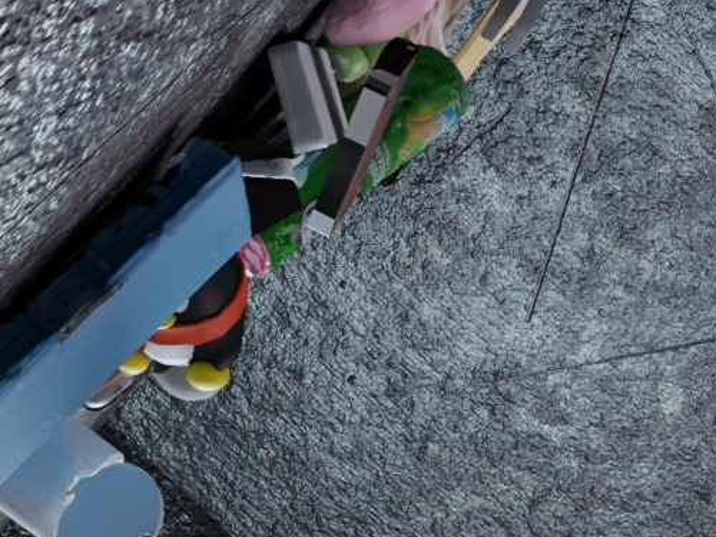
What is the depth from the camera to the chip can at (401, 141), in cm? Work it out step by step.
Opposite edges: (455, 64), (248, 274)
Actual size across the line of sight ≈ 22.2 cm
Size in the image = √((455 - 248)² + (274 - 64)²) = 295 px
Focal length ≈ 1310 px
Distance = focal length · actual size / size in the image = 1310 · 22.2 / 295 = 98.6 cm
